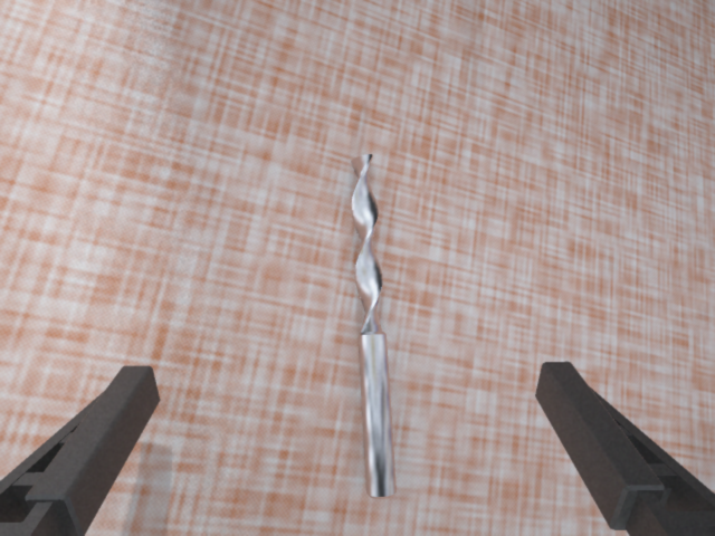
Range to the point at (630, 189), in centimetres?
16.5 cm
In this picture, how far from the camera is the point at (226, 316), in centimetres?
11.5 cm
Checking: how far is the point at (546, 63) from my camera right now, in centimetres?
16.5 cm
camera to the point at (532, 44) distance pls
[centimetres]
16.5 cm
How far away does the point at (674, 438) sit from the point where this was shot, in centimetres?
15.0 cm
Does the point at (507, 44) fall at a range of less than 30 cm from the camera? Yes or no?
yes
